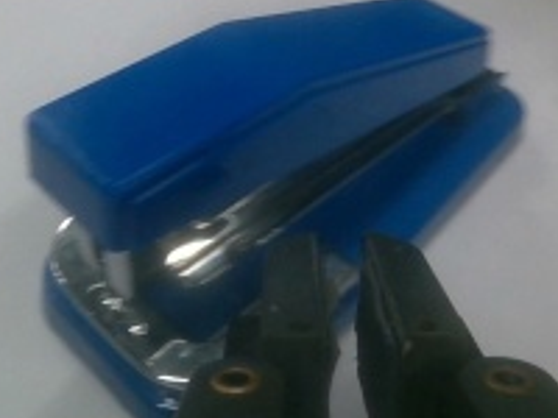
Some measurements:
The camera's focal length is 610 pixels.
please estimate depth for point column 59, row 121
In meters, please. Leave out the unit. 0.088
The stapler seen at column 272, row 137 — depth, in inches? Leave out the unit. 4.0
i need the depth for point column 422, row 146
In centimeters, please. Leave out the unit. 15.5
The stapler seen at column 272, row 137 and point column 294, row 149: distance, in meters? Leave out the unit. 0.008
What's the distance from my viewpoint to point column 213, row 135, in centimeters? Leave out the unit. 9.1
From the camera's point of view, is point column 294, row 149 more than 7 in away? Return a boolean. false
